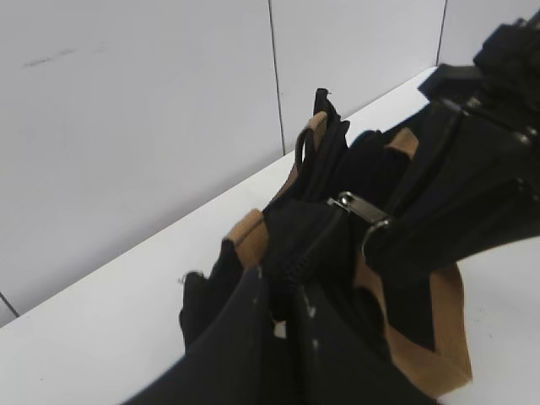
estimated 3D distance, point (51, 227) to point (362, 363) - 427 millimeters.
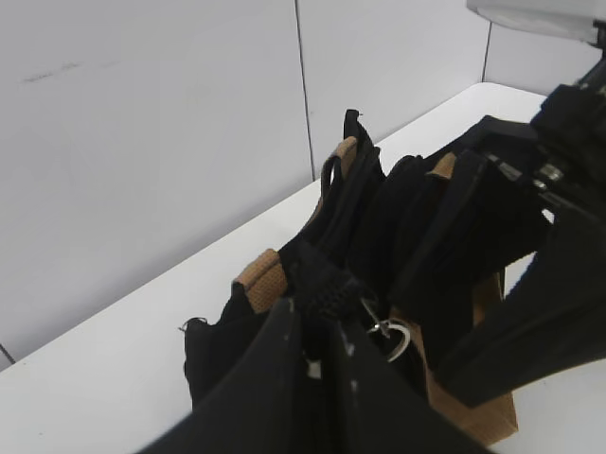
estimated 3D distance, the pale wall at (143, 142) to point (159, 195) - 60 millimeters.
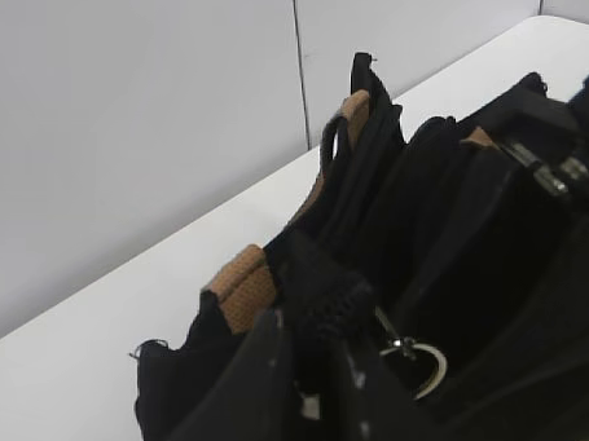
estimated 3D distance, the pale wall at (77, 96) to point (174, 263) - 138 millimeters.
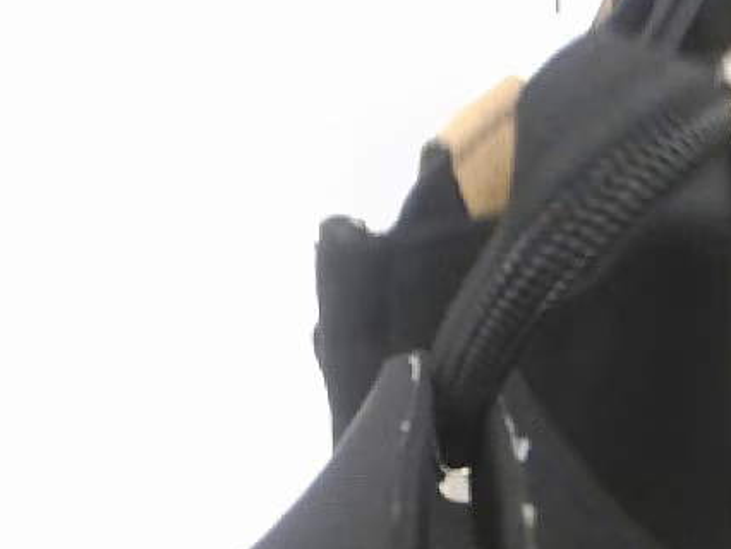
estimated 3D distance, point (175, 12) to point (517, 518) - 343 millimeters.
